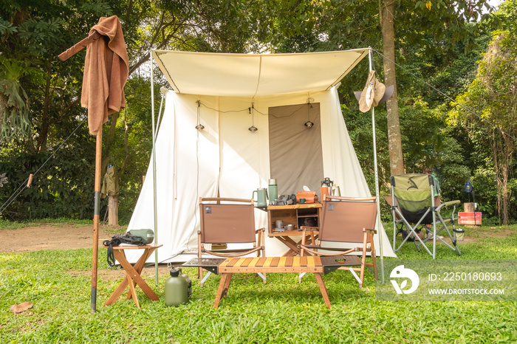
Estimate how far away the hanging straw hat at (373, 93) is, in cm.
332.2
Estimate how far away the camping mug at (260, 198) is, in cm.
409.8
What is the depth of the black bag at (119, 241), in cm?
265.4
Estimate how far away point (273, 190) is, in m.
4.195
